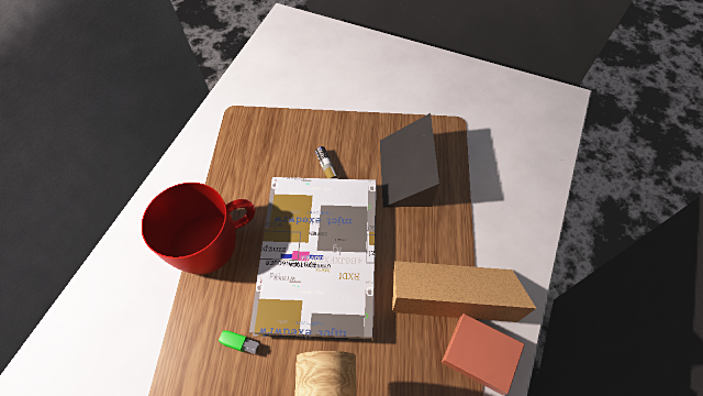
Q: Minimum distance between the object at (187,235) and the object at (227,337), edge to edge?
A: 7 cm.
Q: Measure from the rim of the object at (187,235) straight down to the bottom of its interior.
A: 7 cm.
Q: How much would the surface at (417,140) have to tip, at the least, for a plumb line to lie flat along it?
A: 47°.
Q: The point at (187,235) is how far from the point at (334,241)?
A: 18 cm.
